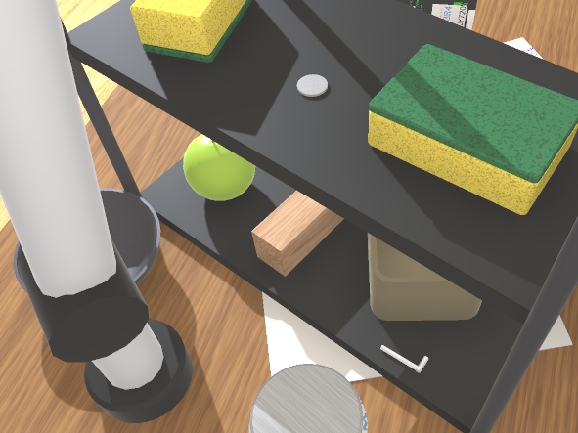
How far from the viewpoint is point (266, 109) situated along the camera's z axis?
42.3 cm

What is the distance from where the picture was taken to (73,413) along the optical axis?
1.717ft

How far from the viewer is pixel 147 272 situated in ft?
1.851

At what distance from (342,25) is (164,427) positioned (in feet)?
1.196

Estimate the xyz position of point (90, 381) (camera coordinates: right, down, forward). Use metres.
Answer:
(-0.165, 0.138, 0.503)

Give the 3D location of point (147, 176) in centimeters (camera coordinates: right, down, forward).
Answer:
(-16.1, -4.5, 69.1)

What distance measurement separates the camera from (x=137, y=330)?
422 millimetres

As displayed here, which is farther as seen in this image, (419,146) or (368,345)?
(368,345)

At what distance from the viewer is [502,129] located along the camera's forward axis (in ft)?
1.126

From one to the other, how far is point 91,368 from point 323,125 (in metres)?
0.288

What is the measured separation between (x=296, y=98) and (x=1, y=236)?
0.399 meters

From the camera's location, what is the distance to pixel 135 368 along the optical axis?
0.472 m

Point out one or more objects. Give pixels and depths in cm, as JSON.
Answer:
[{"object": "block", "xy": [292, 232], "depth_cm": 55.0}, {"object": "hex key", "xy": [406, 361], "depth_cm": 50.2}, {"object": "coin", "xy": [312, 85], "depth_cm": 43.2}]

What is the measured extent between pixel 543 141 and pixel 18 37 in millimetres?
271

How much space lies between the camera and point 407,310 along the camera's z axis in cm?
51.5

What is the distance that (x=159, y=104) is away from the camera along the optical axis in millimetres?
452
